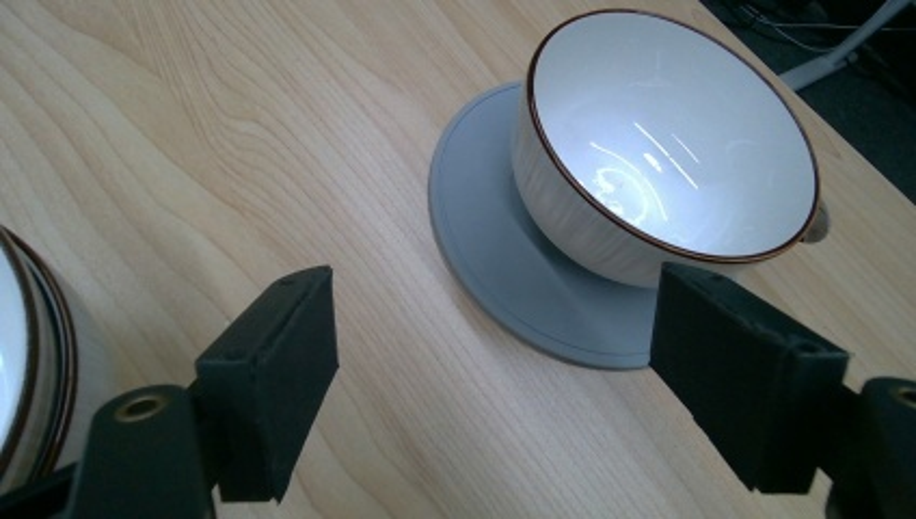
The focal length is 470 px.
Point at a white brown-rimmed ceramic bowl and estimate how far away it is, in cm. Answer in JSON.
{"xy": [55, 373], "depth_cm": 9.2}
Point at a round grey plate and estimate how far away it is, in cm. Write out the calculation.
Pixel: (577, 314)
Opposite edges: (449, 123), (611, 367)
Span in the image = √((611 − 449)² + (367 − 123)²) = 293 px
True span ≈ 13.6 cm
Distance = focal length × true span ÷ span in the image = 470 × 13.6 ÷ 293 = 21.8 cm
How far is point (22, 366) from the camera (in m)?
0.084
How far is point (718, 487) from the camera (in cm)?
18.9
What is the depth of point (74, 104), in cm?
19.6
